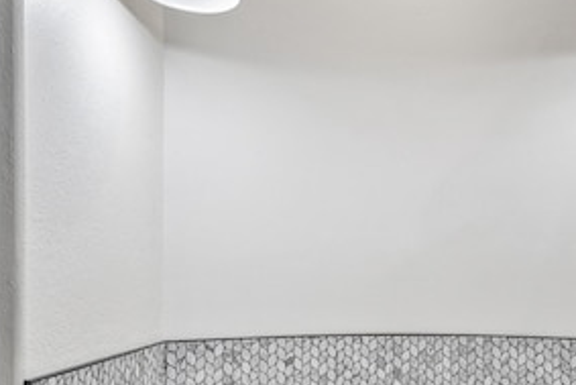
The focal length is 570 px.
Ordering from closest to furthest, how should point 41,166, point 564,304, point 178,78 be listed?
1. point 41,166
2. point 564,304
3. point 178,78

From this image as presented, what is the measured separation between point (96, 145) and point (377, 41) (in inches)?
44.8

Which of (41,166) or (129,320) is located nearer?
(41,166)

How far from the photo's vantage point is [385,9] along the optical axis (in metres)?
2.37

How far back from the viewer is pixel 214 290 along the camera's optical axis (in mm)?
2292

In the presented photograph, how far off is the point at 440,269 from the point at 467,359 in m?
0.37

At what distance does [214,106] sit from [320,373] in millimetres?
1131

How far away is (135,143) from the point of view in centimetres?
216

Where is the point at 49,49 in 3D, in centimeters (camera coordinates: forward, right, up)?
(171, -60, 35)

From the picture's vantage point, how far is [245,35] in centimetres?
244

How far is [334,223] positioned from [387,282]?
1.03 feet

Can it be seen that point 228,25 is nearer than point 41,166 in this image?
No

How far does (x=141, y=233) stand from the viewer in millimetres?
2165

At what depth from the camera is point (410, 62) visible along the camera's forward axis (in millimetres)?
2317

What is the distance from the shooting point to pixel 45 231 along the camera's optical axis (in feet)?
5.27

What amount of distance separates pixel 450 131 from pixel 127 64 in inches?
46.7

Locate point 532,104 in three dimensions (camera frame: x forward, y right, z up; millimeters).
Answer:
(2173, 967, 348)

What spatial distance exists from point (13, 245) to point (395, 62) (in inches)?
59.4

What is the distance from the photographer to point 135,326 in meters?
2.06

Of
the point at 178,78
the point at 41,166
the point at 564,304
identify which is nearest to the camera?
the point at 41,166

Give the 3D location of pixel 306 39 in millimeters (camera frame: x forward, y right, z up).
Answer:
(2404, 95, 595)

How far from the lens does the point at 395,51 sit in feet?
7.66
